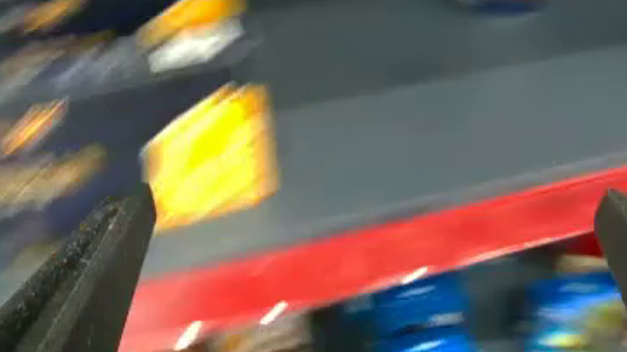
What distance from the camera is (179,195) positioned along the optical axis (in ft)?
1.007

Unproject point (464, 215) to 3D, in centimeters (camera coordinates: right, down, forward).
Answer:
(8.5, 2.3, 31.8)

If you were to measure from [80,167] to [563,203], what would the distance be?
27.0 centimetres

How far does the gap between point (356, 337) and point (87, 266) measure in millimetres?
624

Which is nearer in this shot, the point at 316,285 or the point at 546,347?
the point at 316,285

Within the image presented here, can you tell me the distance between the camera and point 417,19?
1.491 feet

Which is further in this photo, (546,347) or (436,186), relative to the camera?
(546,347)

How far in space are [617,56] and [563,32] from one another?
0.146 ft

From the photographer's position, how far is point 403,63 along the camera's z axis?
1.361 ft

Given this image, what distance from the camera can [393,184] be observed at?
331 mm

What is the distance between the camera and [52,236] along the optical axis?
313mm

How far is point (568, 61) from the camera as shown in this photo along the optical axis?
419 millimetres

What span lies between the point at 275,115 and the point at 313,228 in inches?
3.86

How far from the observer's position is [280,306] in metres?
0.308

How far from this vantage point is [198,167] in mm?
300

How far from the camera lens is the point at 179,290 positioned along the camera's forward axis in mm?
288

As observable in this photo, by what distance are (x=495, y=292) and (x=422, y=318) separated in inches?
7.74

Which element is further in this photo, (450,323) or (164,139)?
(450,323)

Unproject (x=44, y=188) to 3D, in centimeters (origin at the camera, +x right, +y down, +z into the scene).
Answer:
(-13.8, 0.7, 29.4)

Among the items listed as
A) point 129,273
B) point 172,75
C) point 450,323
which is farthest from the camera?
point 450,323

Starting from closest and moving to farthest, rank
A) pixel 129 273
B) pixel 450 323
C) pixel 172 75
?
pixel 129 273
pixel 172 75
pixel 450 323

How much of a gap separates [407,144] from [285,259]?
0.112 meters

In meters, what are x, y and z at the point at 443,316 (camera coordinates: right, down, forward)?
(0.139, 0.151, 0.593)
